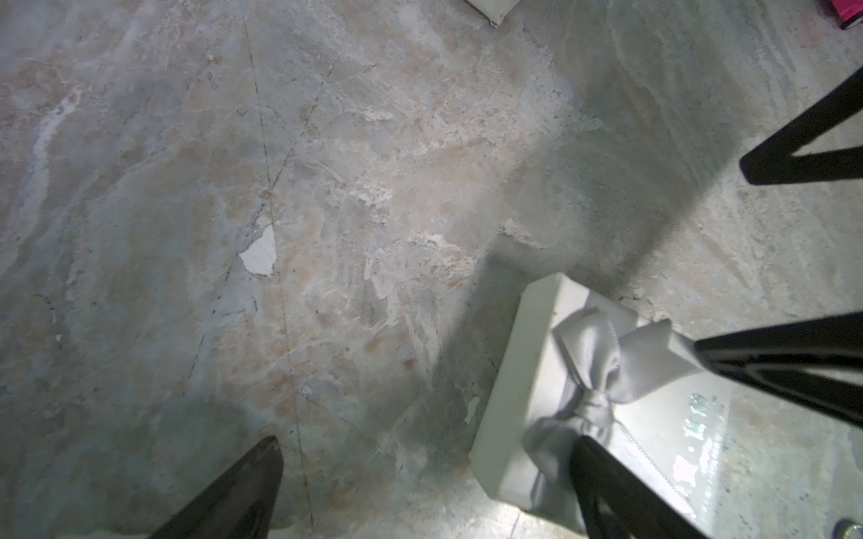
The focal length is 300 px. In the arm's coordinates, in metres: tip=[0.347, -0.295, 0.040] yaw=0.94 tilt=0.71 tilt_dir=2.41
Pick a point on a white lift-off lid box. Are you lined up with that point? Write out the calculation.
White lift-off lid box: pixel (669, 427)
Going straight down, the gripper lands at: (419, 423)
Gap right in the image ~ 0.090 m
Gap up in the image ~ 0.000 m
Image right, in the arm's axes = (cos(yaw), sin(yaw)) = (cos(0.94), sin(0.94)) = (0.590, 0.808)
Image up, in the arm's axes = (-sin(yaw), cos(yaw)) = (-0.808, 0.590)
Move = gap right * image right + gap up * image up = 0.090 * (0.590, 0.808) + 0.000 * (-0.808, 0.590) = (0.053, 0.073) m
New position = tip + move = (0.347, -0.295) + (0.053, 0.073) = (0.400, -0.222) m
Length of the move = sqrt(0.053**2 + 0.073**2) = 0.090 m
Lined up (within 0.02 m)? 0.090 >= 0.02, so no
